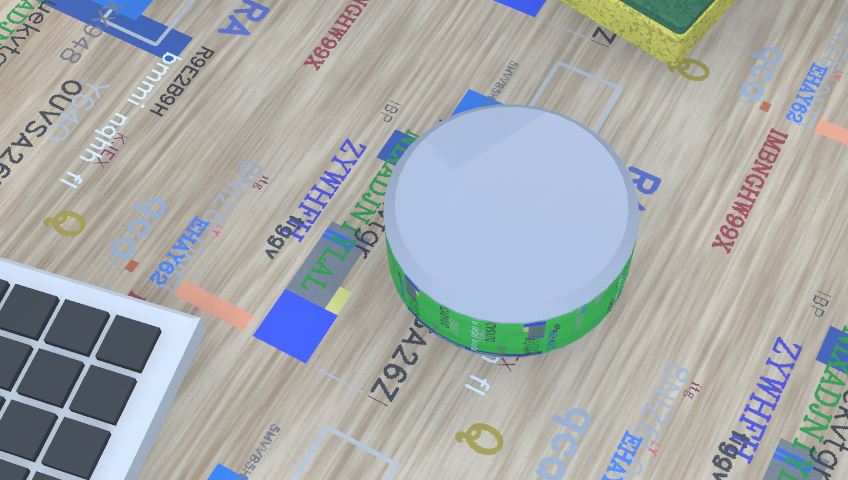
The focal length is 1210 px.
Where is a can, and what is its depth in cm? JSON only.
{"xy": [510, 229], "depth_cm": 39.3}
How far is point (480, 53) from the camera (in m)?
0.473
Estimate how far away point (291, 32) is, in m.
0.481
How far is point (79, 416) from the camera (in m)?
0.387
